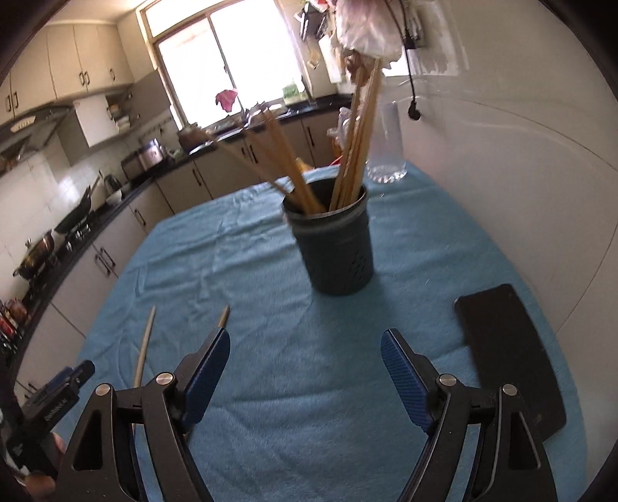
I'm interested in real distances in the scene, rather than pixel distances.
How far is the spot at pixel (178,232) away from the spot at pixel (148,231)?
103.6 cm or so.
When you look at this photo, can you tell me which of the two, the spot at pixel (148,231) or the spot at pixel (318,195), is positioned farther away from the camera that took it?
I'd go with the spot at pixel (148,231).
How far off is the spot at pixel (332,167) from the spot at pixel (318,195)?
Around 32.4 cm, point to point.
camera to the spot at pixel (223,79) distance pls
141.3 cm.
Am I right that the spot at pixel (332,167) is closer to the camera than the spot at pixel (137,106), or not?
Yes.
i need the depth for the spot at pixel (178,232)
It's about 49.8 cm away.
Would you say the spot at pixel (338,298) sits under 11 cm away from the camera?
No.
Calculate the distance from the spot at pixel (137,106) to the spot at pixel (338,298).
It comes to 236.4 cm.
